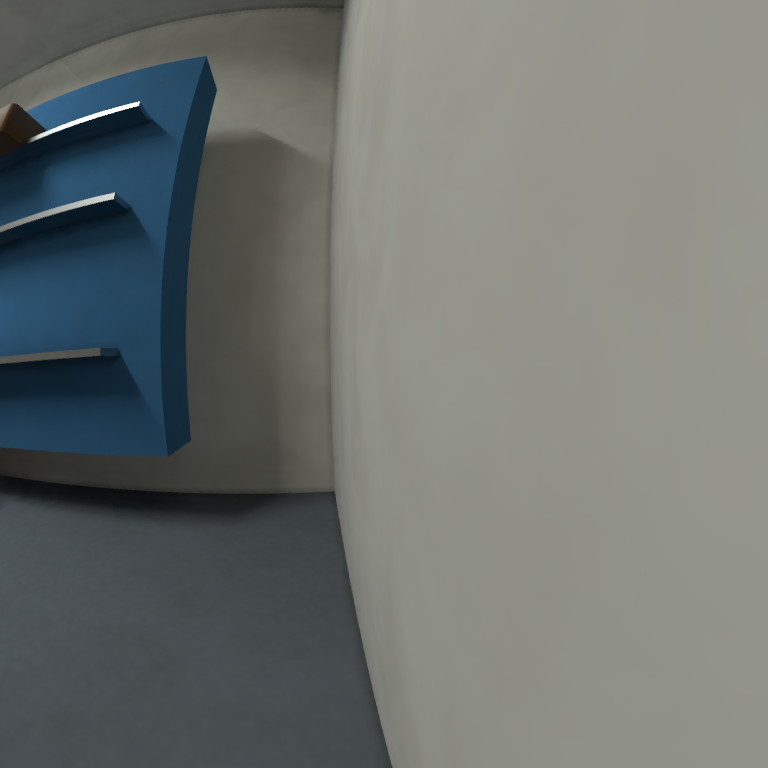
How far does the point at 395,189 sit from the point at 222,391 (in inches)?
83.19

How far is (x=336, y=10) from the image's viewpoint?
6.630 feet

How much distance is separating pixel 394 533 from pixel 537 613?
12.27 inches

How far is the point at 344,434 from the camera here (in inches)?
47.35

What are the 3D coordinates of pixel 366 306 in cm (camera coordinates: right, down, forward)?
(-3.0, -13.3, 60.4)

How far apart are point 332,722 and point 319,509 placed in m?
1.456

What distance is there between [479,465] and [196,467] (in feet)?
8.000

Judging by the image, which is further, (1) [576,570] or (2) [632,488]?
(1) [576,570]

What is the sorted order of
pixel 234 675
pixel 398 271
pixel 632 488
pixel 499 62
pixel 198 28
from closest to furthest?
pixel 632 488 → pixel 499 62 → pixel 398 271 → pixel 234 675 → pixel 198 28

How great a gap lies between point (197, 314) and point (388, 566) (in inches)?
85.35

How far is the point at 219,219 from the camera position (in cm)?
207.1

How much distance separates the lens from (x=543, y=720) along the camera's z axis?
0.098 metres

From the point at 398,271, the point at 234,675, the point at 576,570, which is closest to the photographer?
the point at 576,570

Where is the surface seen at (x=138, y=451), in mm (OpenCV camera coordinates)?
(-1217, 335, 1464)

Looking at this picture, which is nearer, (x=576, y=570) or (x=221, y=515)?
(x=576, y=570)

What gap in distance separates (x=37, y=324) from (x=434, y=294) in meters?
2.211

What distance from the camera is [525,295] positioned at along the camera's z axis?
13.9cm

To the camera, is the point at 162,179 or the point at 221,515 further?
the point at 221,515

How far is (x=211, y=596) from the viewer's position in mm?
1113

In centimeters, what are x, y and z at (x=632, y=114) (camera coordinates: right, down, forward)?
(7.2, -7.8, 6.5)

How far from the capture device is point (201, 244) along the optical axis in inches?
81.22

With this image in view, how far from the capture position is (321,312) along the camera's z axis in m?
2.253

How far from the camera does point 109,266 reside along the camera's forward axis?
4.477ft
